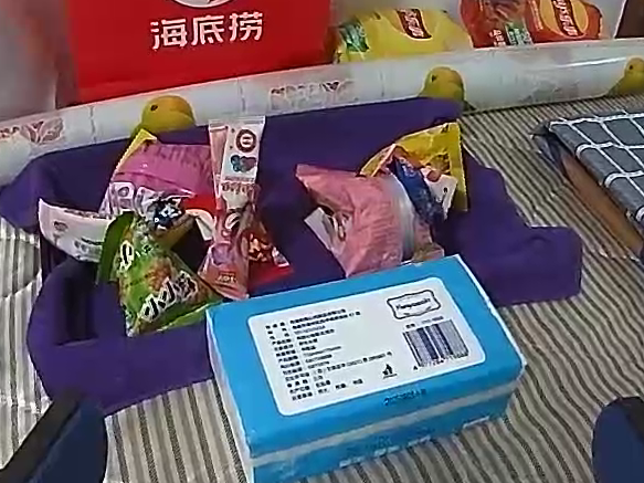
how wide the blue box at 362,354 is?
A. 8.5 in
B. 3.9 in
B
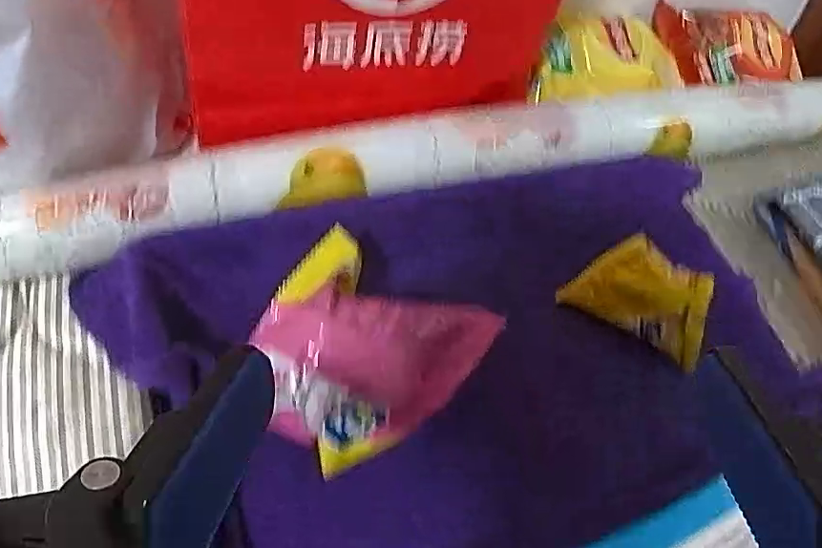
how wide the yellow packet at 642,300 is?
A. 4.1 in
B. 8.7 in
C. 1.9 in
C
